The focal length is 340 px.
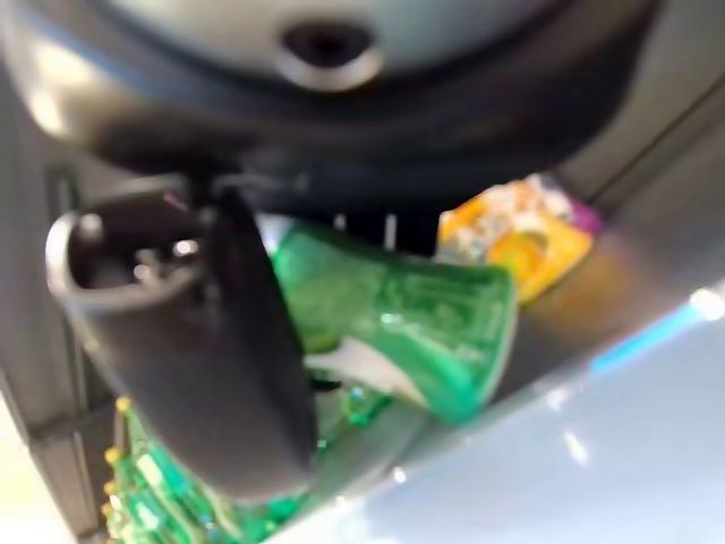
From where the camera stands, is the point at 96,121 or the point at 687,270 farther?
the point at 687,270

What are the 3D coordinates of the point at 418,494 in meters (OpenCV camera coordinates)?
(0.017, 0.062, 0.100)

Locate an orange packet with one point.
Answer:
(521, 231)

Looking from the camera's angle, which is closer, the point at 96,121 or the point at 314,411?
the point at 96,121

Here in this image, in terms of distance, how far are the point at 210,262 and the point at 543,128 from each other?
0.05m

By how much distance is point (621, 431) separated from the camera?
6.2 centimetres

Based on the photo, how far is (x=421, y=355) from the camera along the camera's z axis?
0.257ft

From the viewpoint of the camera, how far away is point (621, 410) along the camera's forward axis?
6.3 cm

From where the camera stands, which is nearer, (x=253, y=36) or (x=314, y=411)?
(x=253, y=36)

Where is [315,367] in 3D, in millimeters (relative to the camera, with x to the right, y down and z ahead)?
(-10, 19, 78)

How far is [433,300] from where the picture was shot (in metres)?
0.08

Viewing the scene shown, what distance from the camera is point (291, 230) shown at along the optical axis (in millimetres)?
81

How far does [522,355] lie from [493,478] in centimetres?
4.6

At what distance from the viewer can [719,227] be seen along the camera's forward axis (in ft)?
0.31

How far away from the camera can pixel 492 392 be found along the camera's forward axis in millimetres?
86

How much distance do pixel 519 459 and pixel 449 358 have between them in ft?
0.09

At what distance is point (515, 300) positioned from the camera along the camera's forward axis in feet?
0.27

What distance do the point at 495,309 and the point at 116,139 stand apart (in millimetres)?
76
